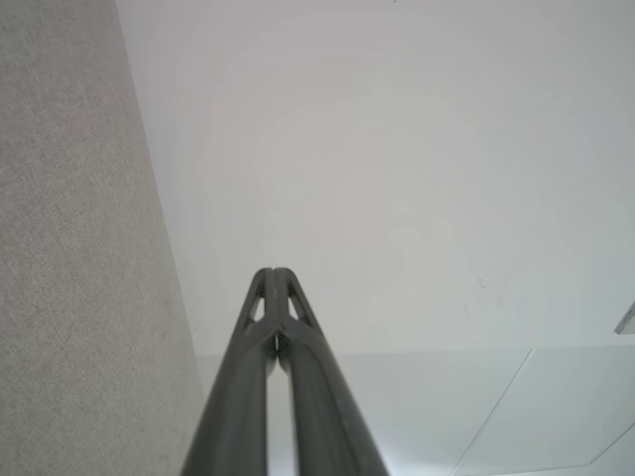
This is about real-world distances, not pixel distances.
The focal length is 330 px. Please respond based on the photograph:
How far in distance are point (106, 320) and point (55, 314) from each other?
0.052 meters

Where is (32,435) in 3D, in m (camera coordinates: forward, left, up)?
(0.157, 0.156, -0.110)

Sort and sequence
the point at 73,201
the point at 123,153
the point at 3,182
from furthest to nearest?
the point at 123,153
the point at 73,201
the point at 3,182

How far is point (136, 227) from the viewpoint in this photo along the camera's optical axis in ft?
0.909

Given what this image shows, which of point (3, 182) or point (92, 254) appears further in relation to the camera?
point (92, 254)

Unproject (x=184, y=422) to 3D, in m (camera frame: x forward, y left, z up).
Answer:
(0.397, 0.168, -0.236)

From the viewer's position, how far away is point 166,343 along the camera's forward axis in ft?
1.119

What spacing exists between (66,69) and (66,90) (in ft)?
0.048

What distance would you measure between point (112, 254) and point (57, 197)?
2.72 inches

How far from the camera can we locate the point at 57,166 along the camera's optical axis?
0.179m

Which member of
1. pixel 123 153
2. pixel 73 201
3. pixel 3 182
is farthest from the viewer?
pixel 123 153

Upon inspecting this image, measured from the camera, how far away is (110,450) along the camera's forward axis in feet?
0.738

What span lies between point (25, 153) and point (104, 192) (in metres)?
0.074

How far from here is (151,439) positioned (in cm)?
29.5

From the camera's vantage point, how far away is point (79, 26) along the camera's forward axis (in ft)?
0.672

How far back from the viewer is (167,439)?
0.336 m

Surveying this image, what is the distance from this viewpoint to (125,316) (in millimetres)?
251

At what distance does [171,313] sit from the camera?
14.19 inches

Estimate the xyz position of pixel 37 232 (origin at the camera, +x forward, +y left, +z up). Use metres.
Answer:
(0.162, 0.158, 0.003)

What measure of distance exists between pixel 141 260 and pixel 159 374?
0.127 m

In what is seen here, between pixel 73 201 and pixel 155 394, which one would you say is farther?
pixel 155 394

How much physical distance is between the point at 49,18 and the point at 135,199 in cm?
14.7
